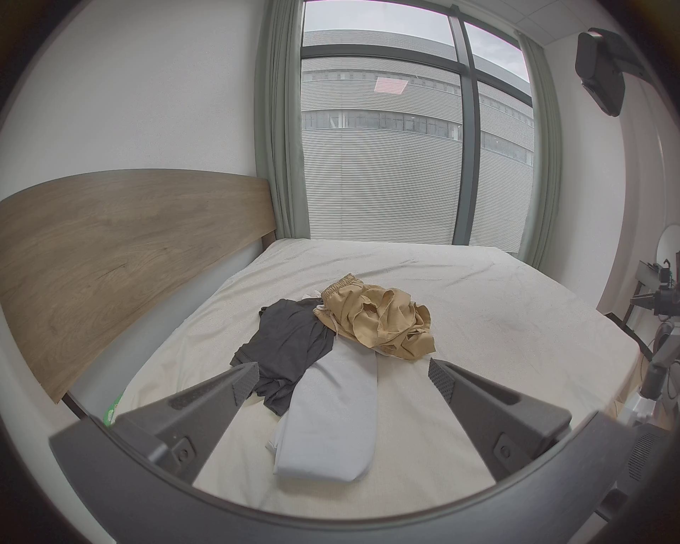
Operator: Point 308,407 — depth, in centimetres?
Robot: 27.1 centimetres
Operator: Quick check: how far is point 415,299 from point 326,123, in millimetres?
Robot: 1442 millimetres
